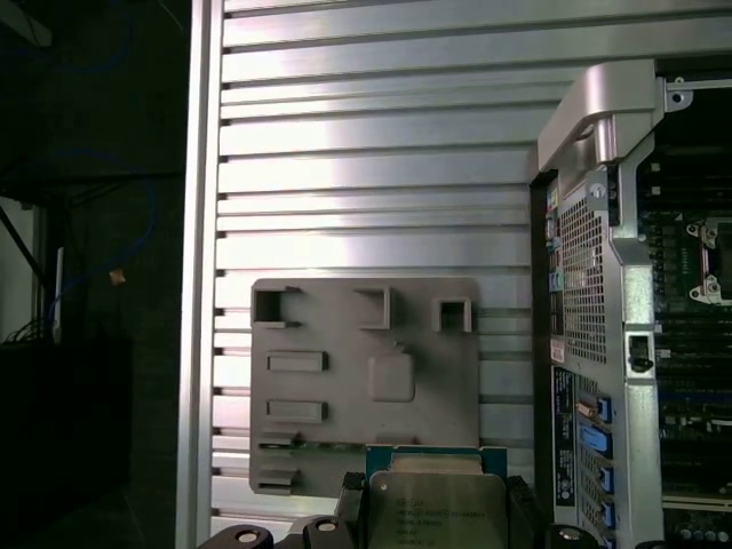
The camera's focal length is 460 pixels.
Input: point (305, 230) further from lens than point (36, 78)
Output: No.
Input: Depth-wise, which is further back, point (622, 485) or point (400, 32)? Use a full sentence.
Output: Measured from the camera, the farther of point (622, 485) and point (400, 32) is point (400, 32).
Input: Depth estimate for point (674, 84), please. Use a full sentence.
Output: Point (674, 84) appears at a camera distance of 25.2 cm.
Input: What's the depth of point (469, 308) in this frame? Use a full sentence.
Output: The distance between the lens and point (469, 308) is 37.9 cm.
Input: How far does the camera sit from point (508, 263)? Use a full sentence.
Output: The distance from the camera to point (508, 263) is 42.0 cm.
